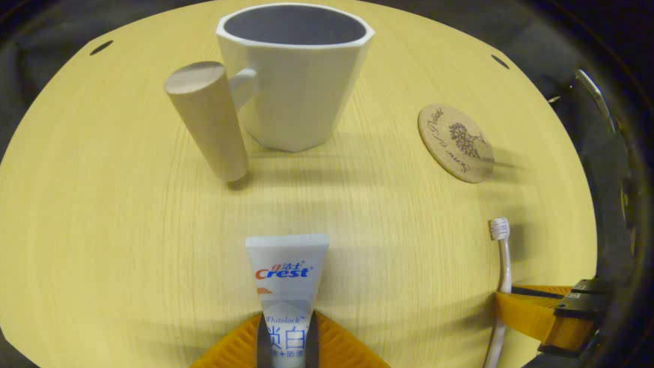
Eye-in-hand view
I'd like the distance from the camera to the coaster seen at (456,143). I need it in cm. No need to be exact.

20 centimeters.

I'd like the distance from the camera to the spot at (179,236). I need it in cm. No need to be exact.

13 centimeters.

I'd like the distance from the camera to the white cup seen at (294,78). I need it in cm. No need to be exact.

10 centimeters.

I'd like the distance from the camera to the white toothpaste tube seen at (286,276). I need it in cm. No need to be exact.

12 centimeters.

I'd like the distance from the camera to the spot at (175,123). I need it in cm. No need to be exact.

16 centimeters.

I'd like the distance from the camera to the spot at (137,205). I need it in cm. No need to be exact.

13 centimeters.

